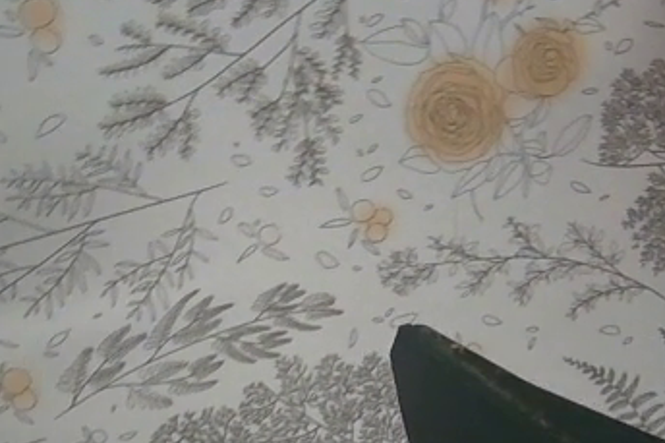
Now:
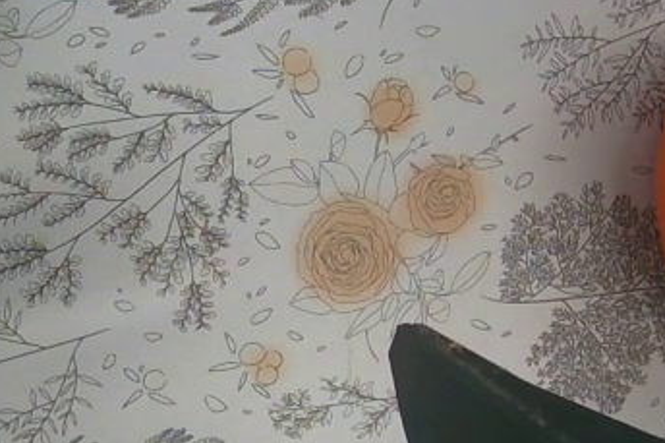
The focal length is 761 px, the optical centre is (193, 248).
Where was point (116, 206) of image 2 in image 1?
[234, 60]
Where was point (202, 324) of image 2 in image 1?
[315, 179]
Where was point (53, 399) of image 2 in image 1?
[170, 252]
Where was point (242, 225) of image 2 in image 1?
[355, 82]
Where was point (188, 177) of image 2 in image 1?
[304, 33]
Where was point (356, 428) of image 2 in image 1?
[460, 287]
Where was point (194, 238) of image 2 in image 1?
[308, 95]
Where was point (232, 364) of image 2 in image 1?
[344, 221]
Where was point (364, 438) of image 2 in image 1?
[467, 297]
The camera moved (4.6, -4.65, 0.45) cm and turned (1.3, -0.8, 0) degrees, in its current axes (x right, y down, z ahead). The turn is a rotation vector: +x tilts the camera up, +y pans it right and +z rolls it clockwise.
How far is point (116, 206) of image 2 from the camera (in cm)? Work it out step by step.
Match in image 1: (234, 60)
Lens distortion: small
With the camera's turn undone = (234, 60) rotated by (-1.3, 0.8, 0) degrees = (244, 78)
Parallax in x = 244 − 116 = 128 px
Pixels from centre = 244 − 193 = 51 px
Depth = (focal length × move right − pixels from centre × move ahead) / parallax = (761 × 4.6 − 51 × 0.45) / 128 = (3500.6 − 22.95) / 128 = 3477.65 / 128 = 27.2 cm
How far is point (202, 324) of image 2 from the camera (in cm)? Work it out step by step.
Match in image 1: (315, 179)
Lens distortion: small
With the camera's turn undone = (315, 179) rotated by (-1.3, 0.8, 0) degrees = (326, 196)
Parallax in y = 196 − 324 = -128 px
Pixels from centre = 196 − 248 = -52 px
Depth = (focal length × move down − pixels from centre × move ahead) / parallax = (761 × (-4.65) − (-52) × 0.45) / (-128) = (-3538.65 − (-23.4)) / (-128) = -3515.25 / (-128) = 27.5 cm
